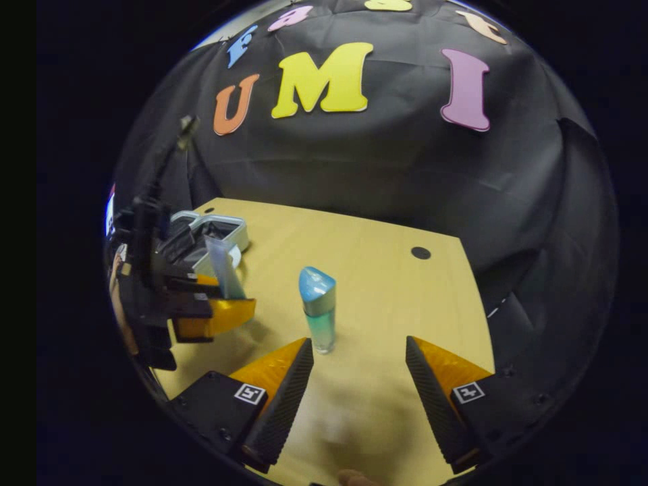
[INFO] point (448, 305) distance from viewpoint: 34.8 cm
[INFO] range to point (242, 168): 85.1 cm
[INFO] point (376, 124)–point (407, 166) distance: 17.1 cm
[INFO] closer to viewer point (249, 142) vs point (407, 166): Point (407, 166)
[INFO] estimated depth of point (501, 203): 48.9 cm
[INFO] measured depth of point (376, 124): 50.7 cm
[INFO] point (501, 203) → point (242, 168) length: 102.5 cm
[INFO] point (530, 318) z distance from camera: 51.3 cm
